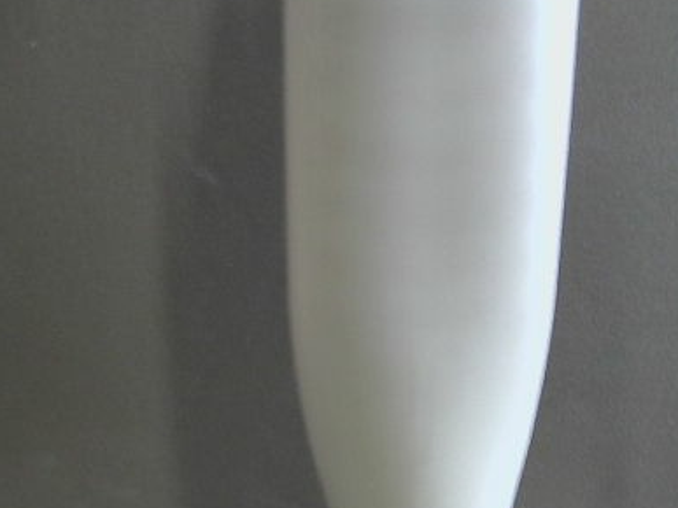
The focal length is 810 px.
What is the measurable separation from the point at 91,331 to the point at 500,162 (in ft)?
0.40

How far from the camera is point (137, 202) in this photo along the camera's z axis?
20.4 centimetres

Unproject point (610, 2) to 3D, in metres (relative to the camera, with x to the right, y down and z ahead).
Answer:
(0.068, -0.062, 0.207)

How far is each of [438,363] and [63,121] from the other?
12.9cm

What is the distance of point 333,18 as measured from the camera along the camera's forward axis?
0.419 feet

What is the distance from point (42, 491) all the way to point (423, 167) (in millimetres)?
139

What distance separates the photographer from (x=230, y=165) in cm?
20.4

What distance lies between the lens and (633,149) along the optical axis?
206 millimetres

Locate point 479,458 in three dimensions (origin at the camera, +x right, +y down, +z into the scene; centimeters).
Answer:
(2.1, 3.1, 12.1)

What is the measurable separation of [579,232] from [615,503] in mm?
70

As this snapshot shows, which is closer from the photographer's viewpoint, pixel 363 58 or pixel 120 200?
pixel 363 58

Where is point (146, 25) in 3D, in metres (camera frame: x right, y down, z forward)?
(-0.048, -0.057, 0.205)

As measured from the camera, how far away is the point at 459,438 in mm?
120

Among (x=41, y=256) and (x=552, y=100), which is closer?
(x=552, y=100)

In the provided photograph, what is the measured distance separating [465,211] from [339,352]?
29 millimetres

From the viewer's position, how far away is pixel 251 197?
0.670ft

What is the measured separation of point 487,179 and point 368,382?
3.6 cm

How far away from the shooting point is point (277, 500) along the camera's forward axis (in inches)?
7.94

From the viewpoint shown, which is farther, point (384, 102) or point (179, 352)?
point (179, 352)

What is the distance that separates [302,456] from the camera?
20.2 cm

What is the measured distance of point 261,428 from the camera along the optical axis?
202 mm
